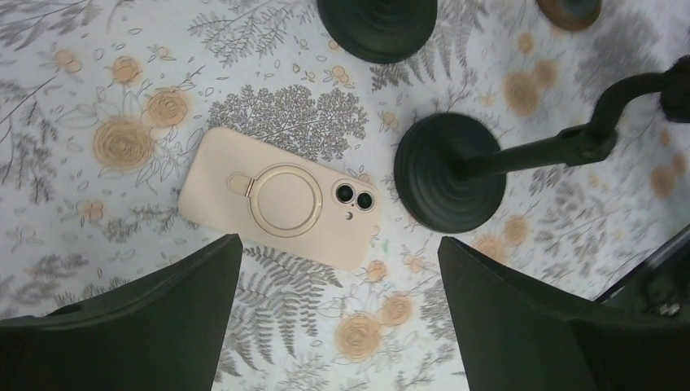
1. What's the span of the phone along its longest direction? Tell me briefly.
Maybe 15.0 centimeters.
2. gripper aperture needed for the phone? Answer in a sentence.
I'd say 7.5 centimeters.
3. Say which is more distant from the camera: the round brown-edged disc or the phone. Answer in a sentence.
The round brown-edged disc lies farther out.
